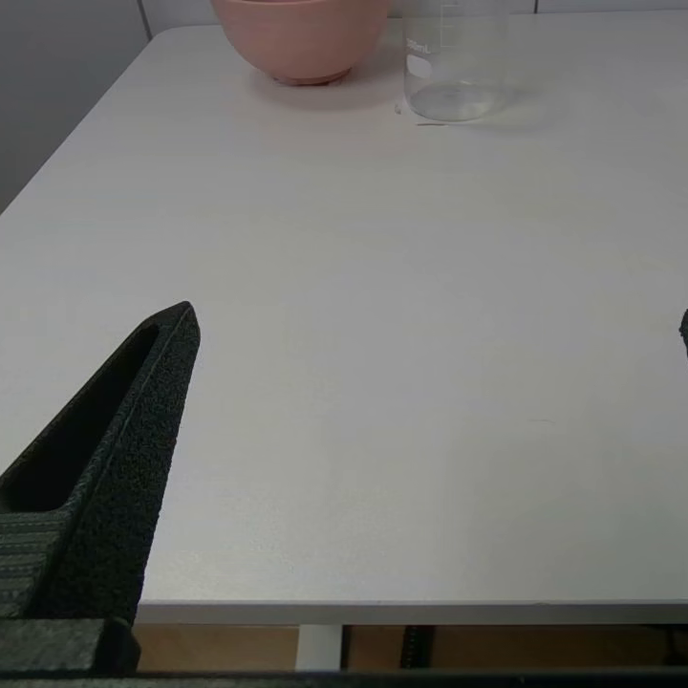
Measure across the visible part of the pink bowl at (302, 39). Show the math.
Physical size ≈ 11.4 cm
Edge pixels: (230, 42), (376, 42)
Apparent size = 376 - 230 = 146 px
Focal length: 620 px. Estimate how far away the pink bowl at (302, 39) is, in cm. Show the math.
Depth = focal length × physical size / apparent size = 620 × 11.4 / 146 = 48.4 cm
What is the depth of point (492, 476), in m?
0.244
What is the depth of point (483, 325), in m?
0.303
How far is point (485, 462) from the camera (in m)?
0.248
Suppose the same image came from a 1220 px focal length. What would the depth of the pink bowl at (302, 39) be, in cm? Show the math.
Depth = focal length × physical size / apparent size = 1220 × 11.4 / 146 = 95.3 cm
